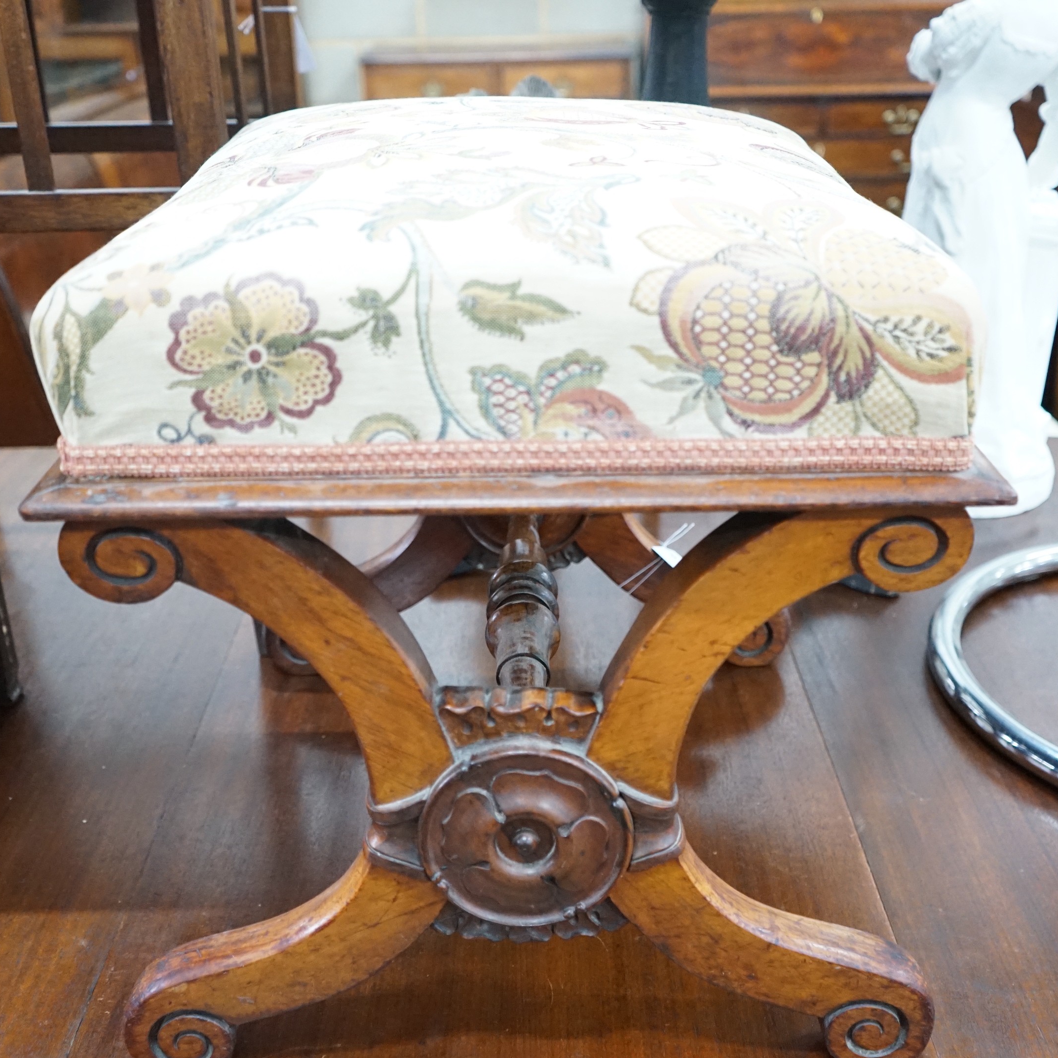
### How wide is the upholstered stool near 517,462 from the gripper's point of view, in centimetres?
Approximately 43.6 centimetres.

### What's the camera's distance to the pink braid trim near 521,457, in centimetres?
Looks like 85.1 centimetres.

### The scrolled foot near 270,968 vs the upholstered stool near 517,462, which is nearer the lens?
The upholstered stool is closer.

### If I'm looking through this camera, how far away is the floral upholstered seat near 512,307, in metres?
I'd say 0.830 metres.

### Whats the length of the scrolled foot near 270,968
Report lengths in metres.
0.187 metres, roughly.

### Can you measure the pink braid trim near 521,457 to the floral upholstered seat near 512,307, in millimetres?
The distance is about 70 millimetres.

